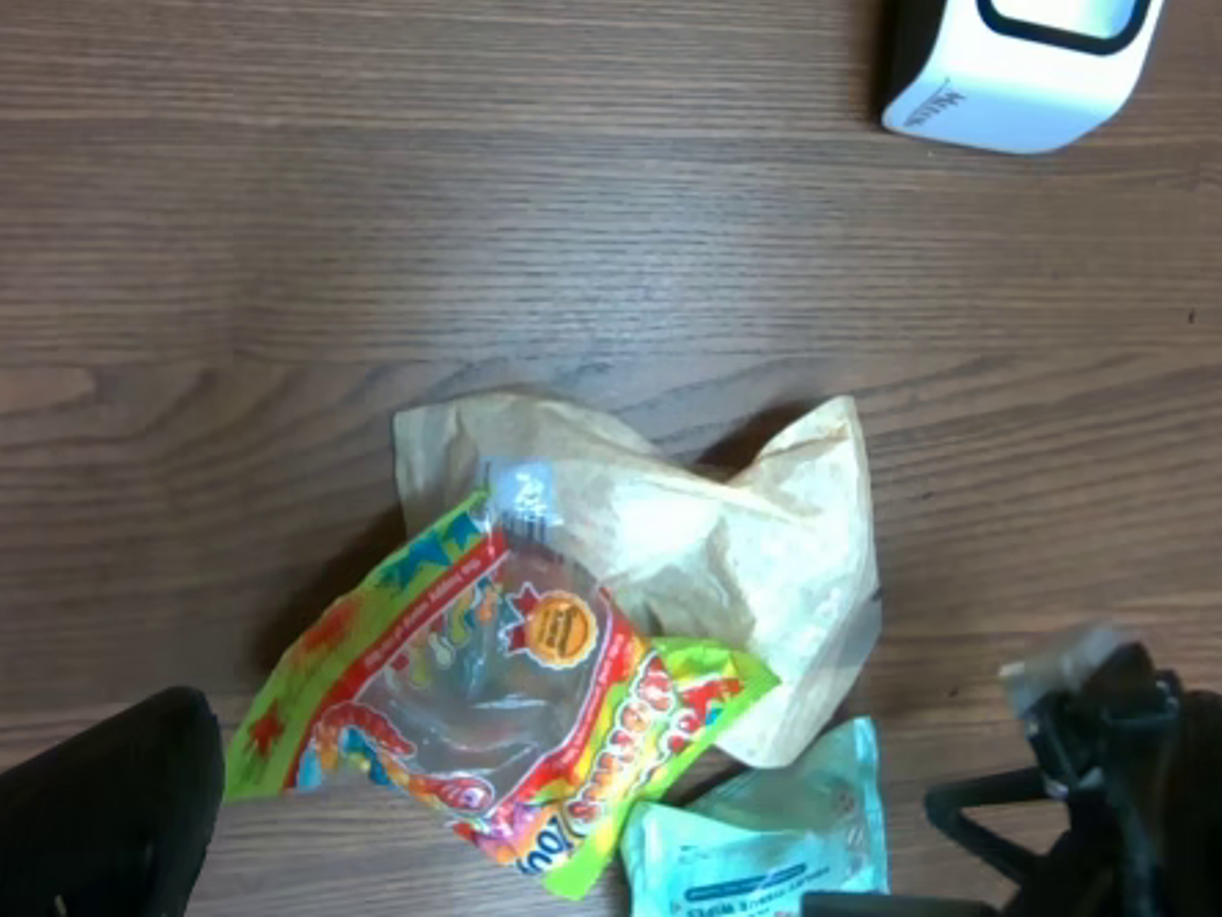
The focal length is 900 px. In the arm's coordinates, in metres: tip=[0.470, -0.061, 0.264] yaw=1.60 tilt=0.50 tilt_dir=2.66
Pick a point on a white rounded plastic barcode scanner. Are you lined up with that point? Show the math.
White rounded plastic barcode scanner: pixel (1031, 1)
Spot straight below the gripper: (507, 503)
Error right in the image ~ 0.187 m
Error up in the image ~ 0.187 m
Image right, in the arm's axes = (cos(yaw), sin(yaw)) = (cos(1.60), sin(1.60)) = (-0.029, 1.000)
Image up, in the arm's axes = (-sin(yaw), cos(yaw)) = (-1.000, -0.029)
Move = error right * image right + error up * image up = 0.187 * (-0.029, 1.000) + 0.187 * (-1.000, -0.029) = (-0.192, 0.182) m
Target = tip + move = (0.470, -0.061) + (-0.192, 0.182) = (0.278, 0.121) m
Length of the move = sqrt((-0.192)**2 + 0.182**2) = 0.265 m
Lined up (within 0.02 m)? 0.265 >= 0.02, so no
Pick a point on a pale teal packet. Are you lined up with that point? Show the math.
Pale teal packet: pixel (773, 838)
Spot straight below the gripper: (507, 503)
Error right in the image ~ 0.103 m
Error up in the image ~ -0.134 m
Image right, in the arm's axes = (cos(yaw), sin(yaw)) = (cos(1.60), sin(1.60)) = (-0.029, 1.000)
Image up, in the arm's axes = (-sin(yaw), cos(yaw)) = (-1.000, -0.029)
Move = error right * image right + error up * image up = 0.103 * (-0.029, 1.000) + (-0.134) * (-1.000, -0.029) = (0.131, 0.107) m
Target = tip + move = (0.470, -0.061) + (0.131, 0.107) = (0.601, 0.046) m
Length of the move = sqrt(0.131**2 + 0.107**2) = 0.169 m
Lined up (within 0.02 m)? 0.169 >= 0.02, so no
